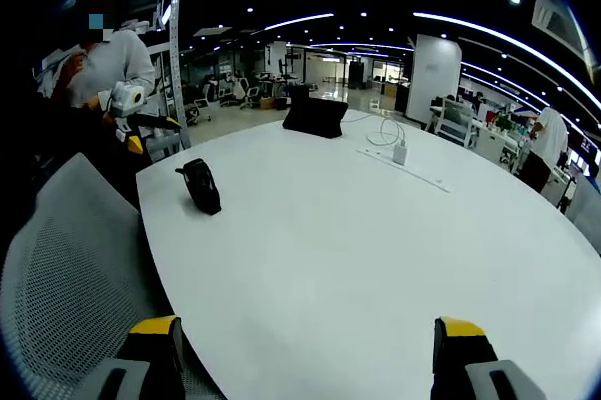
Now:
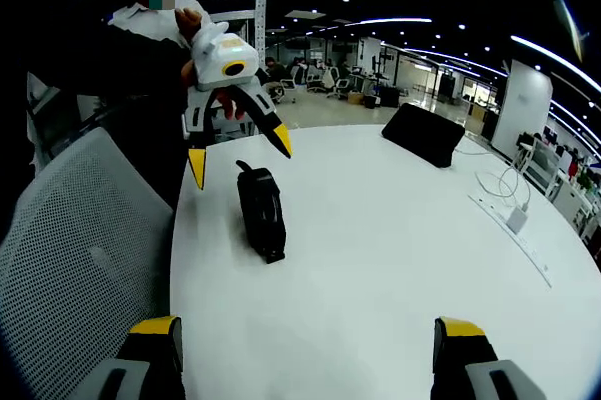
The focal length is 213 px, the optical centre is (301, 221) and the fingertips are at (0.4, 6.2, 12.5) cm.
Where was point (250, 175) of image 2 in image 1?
[190, 164]
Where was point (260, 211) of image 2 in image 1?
[200, 180]
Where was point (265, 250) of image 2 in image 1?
[208, 207]
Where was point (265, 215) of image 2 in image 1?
[204, 182]
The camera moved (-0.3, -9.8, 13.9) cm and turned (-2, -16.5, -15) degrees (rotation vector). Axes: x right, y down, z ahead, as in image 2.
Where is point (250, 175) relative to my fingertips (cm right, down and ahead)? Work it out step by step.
In image 1: (190, 164)
Lens distortion: too large to triangulate
Depth by eye: about 23.8 cm
Right of the camera: about -5.9 cm
Down from the camera: about -5.4 cm
From the fingertips = (right, down, depth) - fingertips = (-5.9, -5.4, 23.8) - (0.4, 6.2, 12.5) = (-6.3, -11.6, 11.3) cm
Between the fingers? no
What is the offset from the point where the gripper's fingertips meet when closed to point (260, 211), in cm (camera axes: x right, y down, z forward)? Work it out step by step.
In image 1: (200, 180)
Lens distortion: too large to triangulate
Depth by eye: about 22.8 cm
Right of the camera = (x - centre x) * depth / focal length = (260 - 301) * 22.8 / 213 = -4.4 cm
Down from the camera = (y - centre y) * depth / focal length = (211 - 221) * 22.8 / 213 = -1.1 cm
From the fingertips = (right, down, depth) - fingertips = (-4.4, -1.1, 22.8) - (0.4, 6.2, 12.5) = (-4.8, -7.3, 10.3) cm
Between the fingers? no
